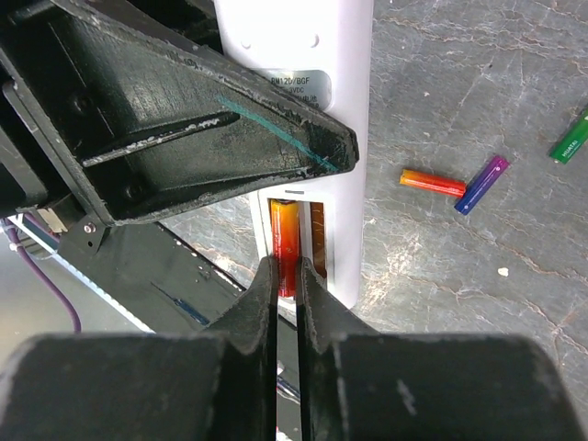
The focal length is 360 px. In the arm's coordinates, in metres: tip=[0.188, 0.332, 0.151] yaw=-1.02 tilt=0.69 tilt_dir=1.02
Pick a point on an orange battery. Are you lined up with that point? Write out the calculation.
Orange battery: pixel (452, 187)
Going straight down, the gripper lands at: (286, 265)
Gap right in the image ≈ 0.069 m
Gap up in the image ≈ 0.013 m
Image right, in the arm's axes = (cos(yaw), sin(yaw)) = (cos(-1.02), sin(-1.02)) = (0.523, -0.852)
Image up, in the arm's axes = (-sin(yaw), cos(yaw)) = (0.852, 0.523)
Move = gap right × image right + gap up × image up = 0.069 × (0.523, -0.852) + 0.013 × (0.852, 0.523) = (0.047, -0.052) m
Target = tip + move = (0.188, 0.332) + (0.047, -0.052) = (0.235, 0.280) m
Length of the move = √(0.047² + (-0.052)²) = 0.070 m
Lined up (within 0.02 m)? 0.070 ≥ 0.02, so no
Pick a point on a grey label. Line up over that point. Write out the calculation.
Grey label: pixel (309, 84)
Going straight down, the gripper lands at: (286, 265)
Gap right in the image ≈ 0.017 m
Gap up in the image ≈ 0.067 m
Image right, in the arm's axes = (cos(yaw), sin(yaw)) = (cos(-1.02), sin(-1.02)) = (0.523, -0.852)
Image up, in the arm's axes = (-sin(yaw), cos(yaw)) = (0.852, 0.523)
Move = gap right × image right + gap up × image up = 0.017 × (0.523, -0.852) + 0.067 × (0.852, 0.523) = (0.066, 0.021) m
Target = tip + move = (0.188, 0.332) + (0.066, 0.021) = (0.254, 0.353) m
Length of the move = √(0.066² + 0.021²) = 0.069 m
Lined up to begin with (within 0.02 m)? 0.069 ≥ 0.02, so no
